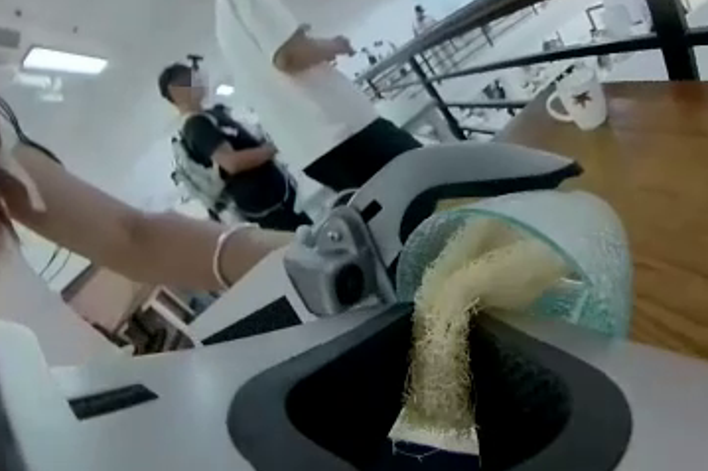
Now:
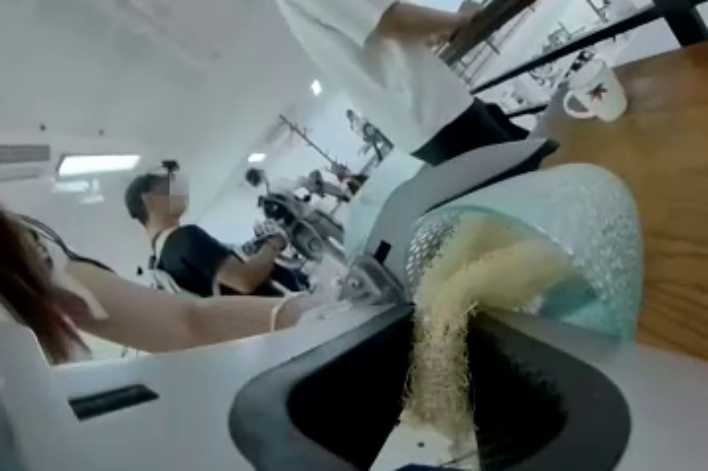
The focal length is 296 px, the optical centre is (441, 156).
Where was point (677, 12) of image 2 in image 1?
[675, 48]
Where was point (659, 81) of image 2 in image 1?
[640, 105]
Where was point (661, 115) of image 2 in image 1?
[635, 135]
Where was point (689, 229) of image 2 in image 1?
[638, 241]
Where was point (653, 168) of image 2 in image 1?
[617, 180]
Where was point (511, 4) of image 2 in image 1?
[513, 1]
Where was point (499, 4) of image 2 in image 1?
out of view
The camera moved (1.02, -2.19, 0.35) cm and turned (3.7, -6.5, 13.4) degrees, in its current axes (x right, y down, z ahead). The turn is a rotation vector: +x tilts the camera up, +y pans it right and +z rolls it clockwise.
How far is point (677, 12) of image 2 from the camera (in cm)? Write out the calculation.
Same point in image 1: (675, 48)
Lens distortion: too large to triangulate
Depth ≈ 45.4 cm
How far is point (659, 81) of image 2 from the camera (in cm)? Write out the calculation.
Same point in image 1: (640, 105)
Lens distortion: too large to triangulate
Depth ≈ 44.7 cm
